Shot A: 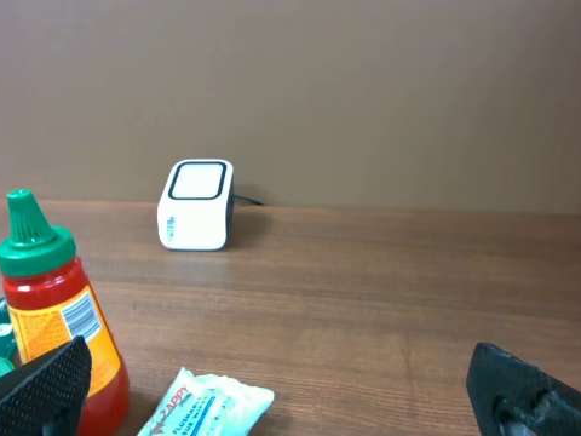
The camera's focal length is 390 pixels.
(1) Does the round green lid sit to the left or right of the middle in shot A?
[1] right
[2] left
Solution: 2
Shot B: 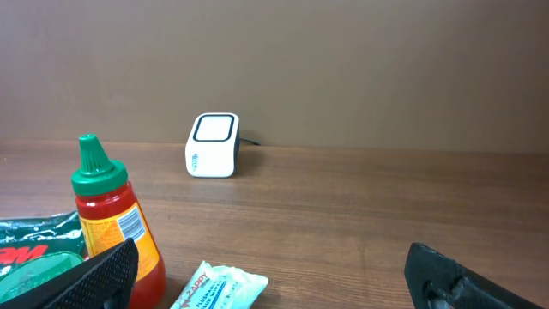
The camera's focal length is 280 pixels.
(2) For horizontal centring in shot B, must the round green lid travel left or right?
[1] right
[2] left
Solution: 1
